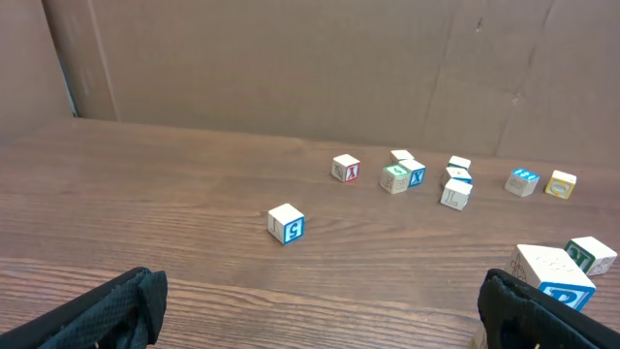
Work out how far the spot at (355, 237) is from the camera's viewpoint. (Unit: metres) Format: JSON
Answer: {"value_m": 0.376}
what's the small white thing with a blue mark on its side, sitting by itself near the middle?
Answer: a toy letter block
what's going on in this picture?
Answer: a gripper's two black fingers poke in at the bottom corners, with a bunch of small white lettered cubes scattered over a brown surface in front of a plain tan backdrop.
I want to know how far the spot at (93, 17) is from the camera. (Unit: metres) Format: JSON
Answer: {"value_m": 0.600}
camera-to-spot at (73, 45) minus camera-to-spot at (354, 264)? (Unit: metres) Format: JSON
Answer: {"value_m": 0.294}
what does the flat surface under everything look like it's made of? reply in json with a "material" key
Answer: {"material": "wood"}
